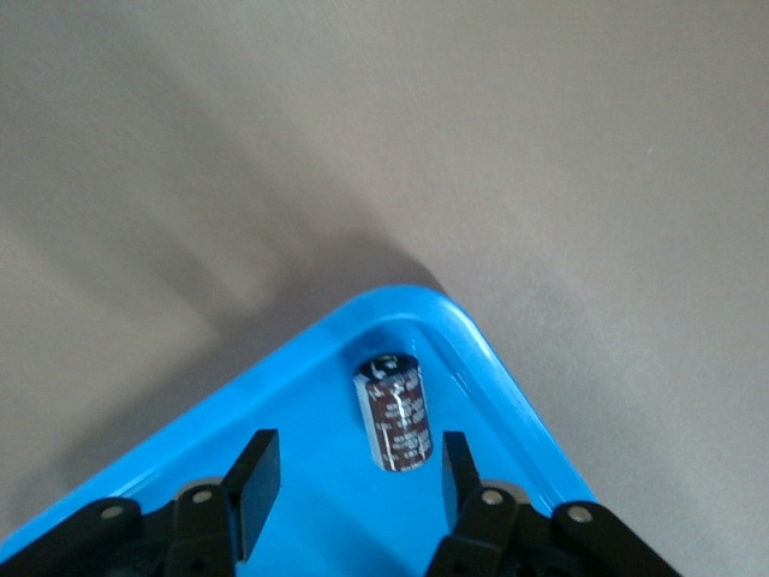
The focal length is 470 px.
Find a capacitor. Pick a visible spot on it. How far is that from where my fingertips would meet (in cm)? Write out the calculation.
Where the fingertips would meet: at (359, 469), depth ≈ 16.4 cm
Capacitor: at (388, 381), depth ≈ 19.8 cm
Ahead = object depth - fingertip depth = 19.8 - 16.4 = 3.4 cm
Right of the fingertips ≈ 1.0 cm
Down from the fingertips ≈ -2.5 cm
Distance = √(ahead² + right² + down²) = √(3.4² + 1.0² + (-2.5)²) = 4.3 cm
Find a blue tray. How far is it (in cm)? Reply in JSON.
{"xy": [345, 517], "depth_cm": 25.2}
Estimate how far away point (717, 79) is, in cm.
19.4
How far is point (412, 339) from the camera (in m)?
0.220
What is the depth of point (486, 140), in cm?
19.8
